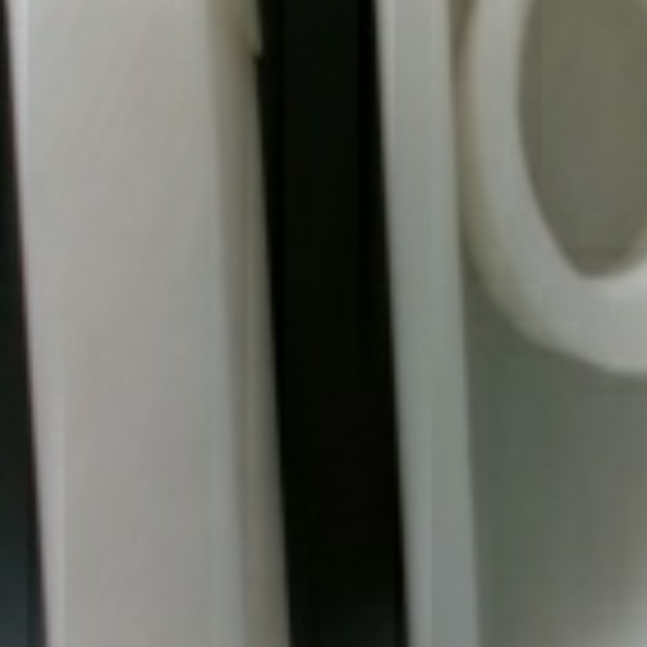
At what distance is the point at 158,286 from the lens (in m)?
0.079

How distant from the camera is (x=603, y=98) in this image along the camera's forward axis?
3.75 inches

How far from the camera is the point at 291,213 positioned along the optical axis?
8.0 centimetres

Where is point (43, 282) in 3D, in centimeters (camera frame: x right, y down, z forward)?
(-2.9, -0.2, 8.0)

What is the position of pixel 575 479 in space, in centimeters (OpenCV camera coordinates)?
(3.0, 1.0, 8.3)

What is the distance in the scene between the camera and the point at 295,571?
3.13 inches

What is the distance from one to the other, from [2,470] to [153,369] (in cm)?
1.8

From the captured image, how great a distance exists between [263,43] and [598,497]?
0.154ft

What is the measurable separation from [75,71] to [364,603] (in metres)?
0.044

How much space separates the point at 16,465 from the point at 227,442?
23mm

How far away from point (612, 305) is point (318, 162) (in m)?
0.033

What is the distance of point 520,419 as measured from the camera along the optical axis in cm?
9.0

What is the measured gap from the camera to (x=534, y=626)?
0.255 ft

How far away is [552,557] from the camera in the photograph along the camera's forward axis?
78 mm

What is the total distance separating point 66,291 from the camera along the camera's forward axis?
0.262 feet

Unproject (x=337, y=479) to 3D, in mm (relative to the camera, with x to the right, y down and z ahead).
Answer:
(1, 10, 80)

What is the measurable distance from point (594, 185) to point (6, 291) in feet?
0.236

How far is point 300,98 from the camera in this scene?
8.0cm
